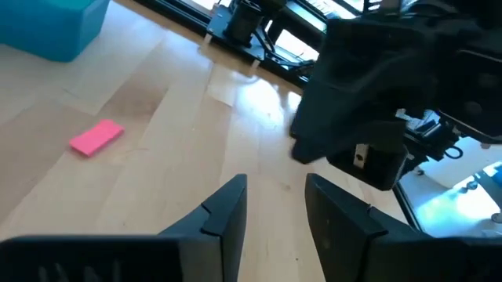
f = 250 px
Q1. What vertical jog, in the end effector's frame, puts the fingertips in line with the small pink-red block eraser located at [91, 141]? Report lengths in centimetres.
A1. 2.3cm down

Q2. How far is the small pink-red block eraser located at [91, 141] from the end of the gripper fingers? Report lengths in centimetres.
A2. about 20.5cm

